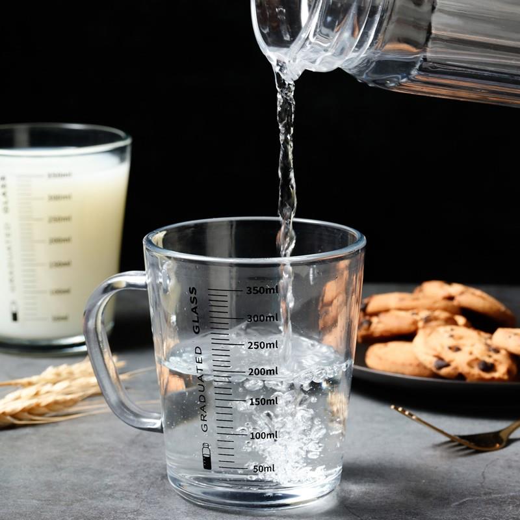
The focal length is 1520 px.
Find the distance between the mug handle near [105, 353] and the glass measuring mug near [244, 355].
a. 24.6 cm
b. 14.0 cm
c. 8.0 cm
c
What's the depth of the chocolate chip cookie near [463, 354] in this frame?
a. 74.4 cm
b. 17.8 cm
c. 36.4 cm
a
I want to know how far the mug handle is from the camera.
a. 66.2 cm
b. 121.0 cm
a
